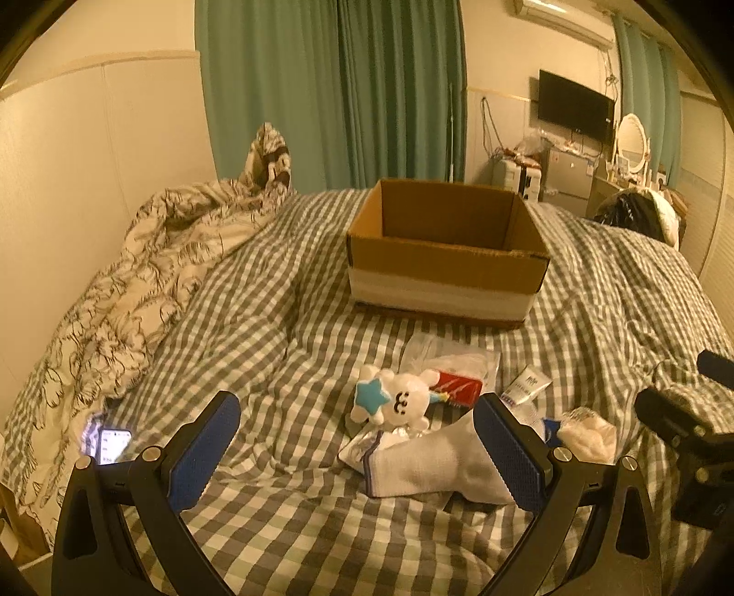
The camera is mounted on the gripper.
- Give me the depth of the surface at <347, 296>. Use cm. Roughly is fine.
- The depth of the surface at <347, 296> is 37 cm.
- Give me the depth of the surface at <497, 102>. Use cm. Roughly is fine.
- The depth of the surface at <497, 102> is 147 cm.
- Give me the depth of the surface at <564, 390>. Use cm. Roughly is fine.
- The depth of the surface at <564, 390> is 22 cm.
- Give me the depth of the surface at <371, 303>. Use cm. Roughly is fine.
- The depth of the surface at <371, 303> is 33 cm.
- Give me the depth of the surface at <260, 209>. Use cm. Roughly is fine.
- The depth of the surface at <260, 209> is 46 cm.
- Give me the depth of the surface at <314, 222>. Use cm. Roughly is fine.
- The depth of the surface at <314, 222> is 54 cm.
